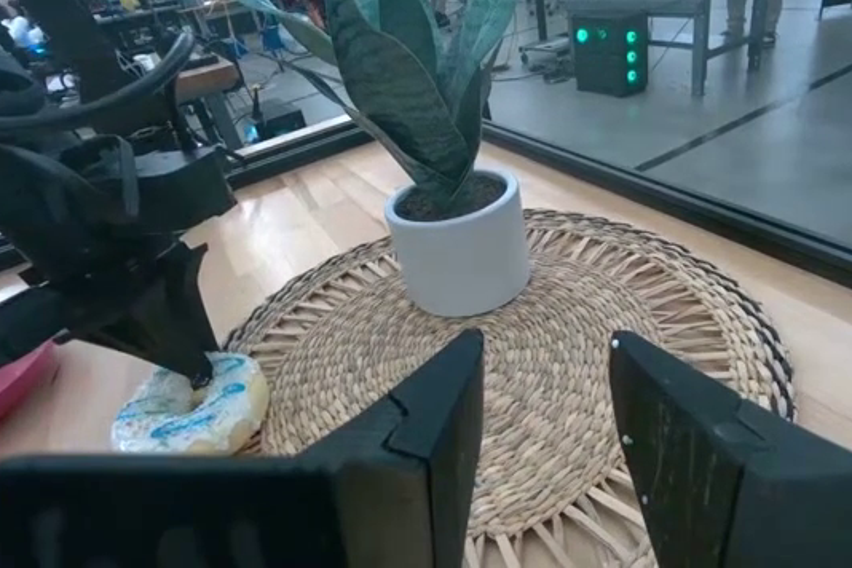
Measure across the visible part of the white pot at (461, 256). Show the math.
Actual size ≈ 9.0 cm
Opposite edges: (400, 259), (525, 232)
Size in pixels = √((525 − 400)² + (259 − 232)²) = 128 px
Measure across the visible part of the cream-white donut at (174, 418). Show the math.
Actual size ≈ 7.7 cm
Opposite edges: (130, 401), (267, 404)
Size in pixels = √((267 − 130)² + (404 − 401)²) = 137 px
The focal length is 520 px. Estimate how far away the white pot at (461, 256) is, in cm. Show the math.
Distance = focal length × actual size / size in pixels = 520 × 9.0 / 128 = 36.6 cm
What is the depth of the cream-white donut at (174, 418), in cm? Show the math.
Distance = focal length × actual size / size in pixels = 520 × 7.7 / 137 = 29.2 cm
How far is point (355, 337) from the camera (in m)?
0.371
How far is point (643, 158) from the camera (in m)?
2.290
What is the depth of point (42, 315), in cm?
22.9
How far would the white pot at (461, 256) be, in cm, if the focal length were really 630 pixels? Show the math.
Distance = focal length × actual size / size in pixels = 630 × 9.0 / 128 = 44.3 cm
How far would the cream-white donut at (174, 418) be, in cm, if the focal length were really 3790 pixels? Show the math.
Distance = focal length × actual size / size in pixels = 3790 × 7.7 / 137 = 213.0 cm
